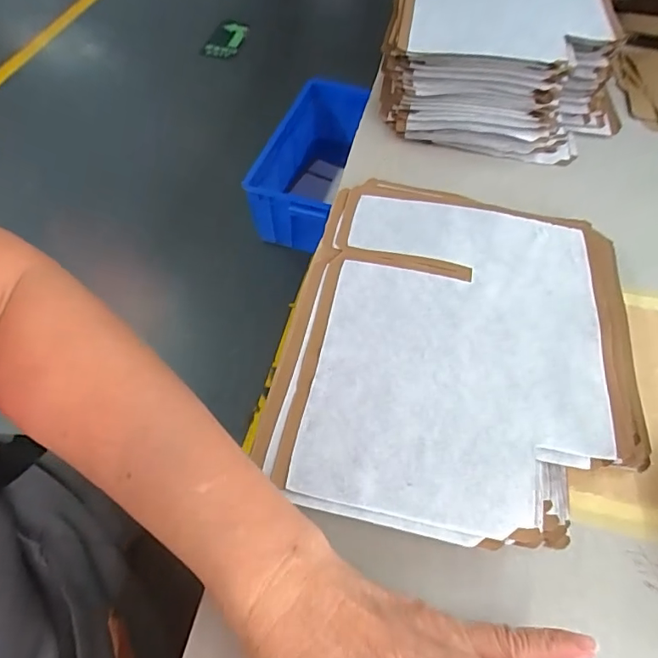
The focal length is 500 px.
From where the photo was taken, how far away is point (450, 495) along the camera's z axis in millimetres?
267

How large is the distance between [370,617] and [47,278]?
231 millimetres

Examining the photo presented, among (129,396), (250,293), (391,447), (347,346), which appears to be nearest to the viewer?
(129,396)

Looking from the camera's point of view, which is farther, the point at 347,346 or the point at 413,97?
the point at 413,97

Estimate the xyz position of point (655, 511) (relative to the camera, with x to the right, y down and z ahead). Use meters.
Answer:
(0.192, 0.107, 0.292)

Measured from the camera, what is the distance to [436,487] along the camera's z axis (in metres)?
0.269

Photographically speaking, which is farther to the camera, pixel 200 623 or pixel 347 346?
pixel 347 346

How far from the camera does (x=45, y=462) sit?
14.35 inches

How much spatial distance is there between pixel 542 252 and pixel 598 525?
187mm

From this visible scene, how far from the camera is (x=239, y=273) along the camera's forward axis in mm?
2316

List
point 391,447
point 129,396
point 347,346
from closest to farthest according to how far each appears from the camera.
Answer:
point 129,396 → point 391,447 → point 347,346

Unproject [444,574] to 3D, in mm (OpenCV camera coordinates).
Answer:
(62, 132, 272)

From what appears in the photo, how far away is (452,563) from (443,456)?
2.27 inches

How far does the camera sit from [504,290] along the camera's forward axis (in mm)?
342

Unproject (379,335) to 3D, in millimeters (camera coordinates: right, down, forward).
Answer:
(33, 4, 320)

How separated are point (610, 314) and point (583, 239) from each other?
65 millimetres

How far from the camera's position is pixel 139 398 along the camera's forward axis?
24.1 centimetres

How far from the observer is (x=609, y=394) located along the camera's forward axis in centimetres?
30.5

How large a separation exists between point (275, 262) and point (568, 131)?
1.808 m

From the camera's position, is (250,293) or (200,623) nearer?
(200,623)

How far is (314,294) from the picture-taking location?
1.134ft

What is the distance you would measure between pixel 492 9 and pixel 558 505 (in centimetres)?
42.3

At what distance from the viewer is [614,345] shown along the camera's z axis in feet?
1.080
